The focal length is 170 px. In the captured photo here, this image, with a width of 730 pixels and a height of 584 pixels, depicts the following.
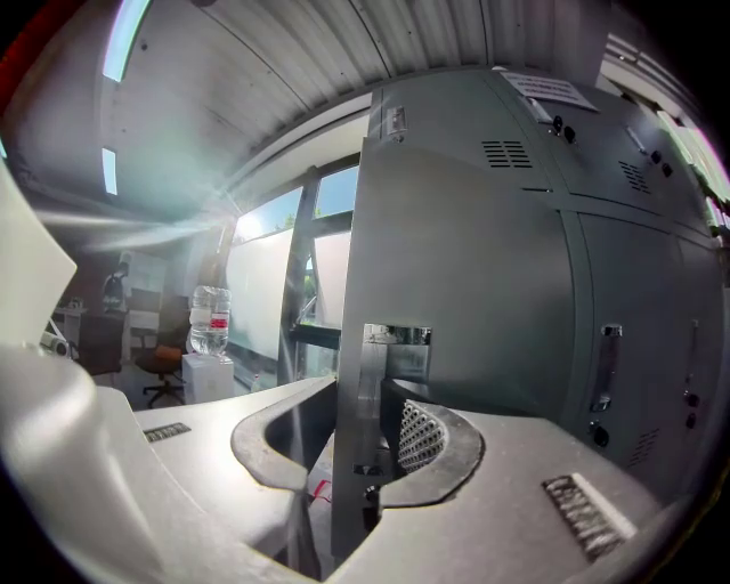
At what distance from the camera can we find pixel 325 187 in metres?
1.426

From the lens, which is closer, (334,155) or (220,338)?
(220,338)

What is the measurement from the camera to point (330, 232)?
1298 millimetres

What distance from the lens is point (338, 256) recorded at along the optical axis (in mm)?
1259

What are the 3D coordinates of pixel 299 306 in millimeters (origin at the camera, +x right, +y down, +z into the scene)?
(-503, 113, 1298)

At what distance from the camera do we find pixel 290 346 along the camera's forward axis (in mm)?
1237

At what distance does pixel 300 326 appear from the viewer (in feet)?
3.982

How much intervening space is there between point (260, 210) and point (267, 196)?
0.639 feet

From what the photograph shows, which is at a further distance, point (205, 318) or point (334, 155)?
point (334, 155)

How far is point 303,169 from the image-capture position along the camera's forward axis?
148.4 cm

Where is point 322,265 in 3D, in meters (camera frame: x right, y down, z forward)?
(-0.322, -0.207, 1.306)

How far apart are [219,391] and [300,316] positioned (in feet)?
2.548

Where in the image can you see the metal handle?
(395, 339)

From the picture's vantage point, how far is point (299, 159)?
1.348 m

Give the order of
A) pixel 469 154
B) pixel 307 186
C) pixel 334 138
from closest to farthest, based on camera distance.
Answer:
1. pixel 469 154
2. pixel 334 138
3. pixel 307 186

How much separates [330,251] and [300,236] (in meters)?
0.314

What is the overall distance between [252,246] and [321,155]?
1263 mm

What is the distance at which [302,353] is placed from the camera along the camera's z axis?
123.4cm
